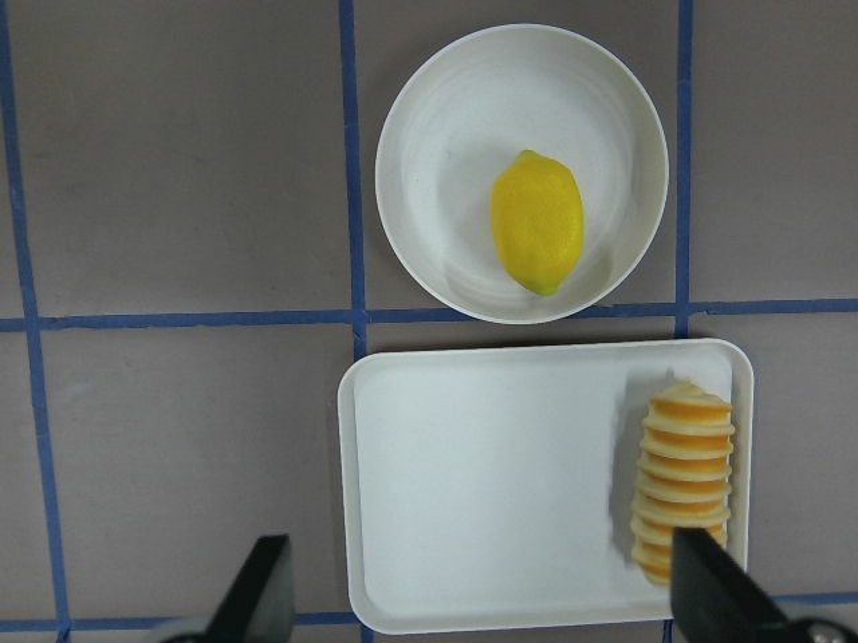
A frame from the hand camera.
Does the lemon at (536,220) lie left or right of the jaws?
right
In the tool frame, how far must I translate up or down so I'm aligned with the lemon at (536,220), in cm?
9.5 cm up
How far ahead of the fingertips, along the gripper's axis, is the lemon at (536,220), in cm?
24.0 cm
